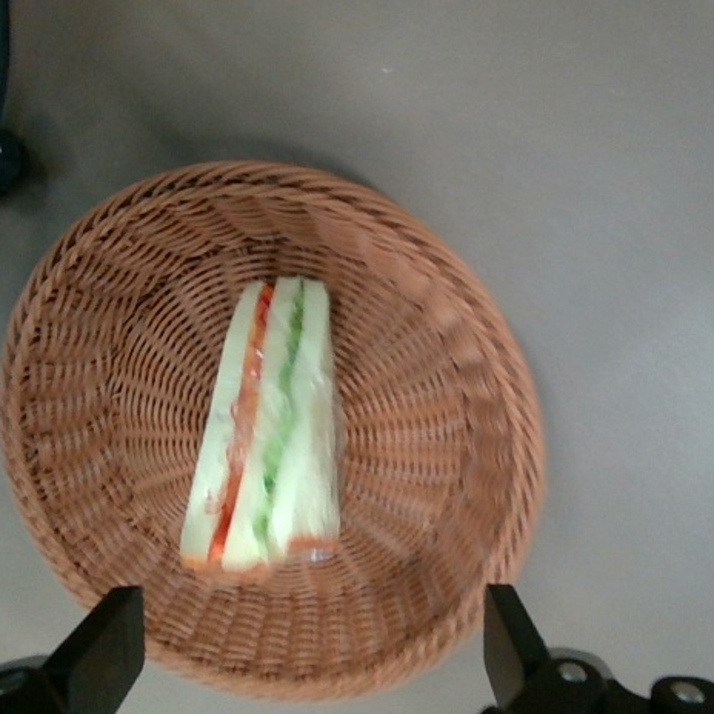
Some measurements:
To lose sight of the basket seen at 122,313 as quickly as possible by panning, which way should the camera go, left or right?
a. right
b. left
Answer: a
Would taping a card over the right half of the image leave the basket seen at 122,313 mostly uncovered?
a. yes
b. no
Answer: a
